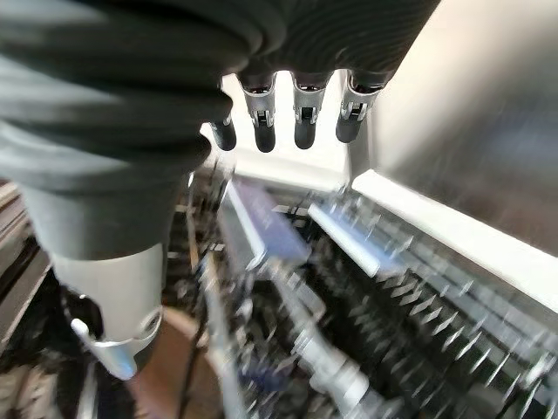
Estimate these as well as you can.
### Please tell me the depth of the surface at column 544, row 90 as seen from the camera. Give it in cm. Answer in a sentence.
In this image, the depth of the surface at column 544, row 90 is roughly 17.0 cm.

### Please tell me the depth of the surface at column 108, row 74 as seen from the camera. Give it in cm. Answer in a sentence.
In this image, the depth of the surface at column 108, row 74 is roughly 4.8 cm.

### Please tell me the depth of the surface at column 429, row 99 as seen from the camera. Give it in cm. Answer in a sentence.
In this image, the depth of the surface at column 429, row 99 is roughly 23.3 cm.

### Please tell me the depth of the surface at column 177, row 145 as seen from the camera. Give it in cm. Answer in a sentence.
In this image, the depth of the surface at column 177, row 145 is roughly 6.5 cm.

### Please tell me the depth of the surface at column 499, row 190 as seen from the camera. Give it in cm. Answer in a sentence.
In this image, the depth of the surface at column 499, row 190 is roughly 22.2 cm.

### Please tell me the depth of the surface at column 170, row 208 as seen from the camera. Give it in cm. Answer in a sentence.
In this image, the depth of the surface at column 170, row 208 is roughly 8.0 cm.

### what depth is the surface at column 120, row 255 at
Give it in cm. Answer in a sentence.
From the lens, the surface at column 120, row 255 is about 8.3 cm away.

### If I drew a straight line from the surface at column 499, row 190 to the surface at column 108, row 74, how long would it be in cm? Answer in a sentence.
The actual distance between the surface at column 499, row 190 and the surface at column 108, row 74 is close to 27.5 cm.

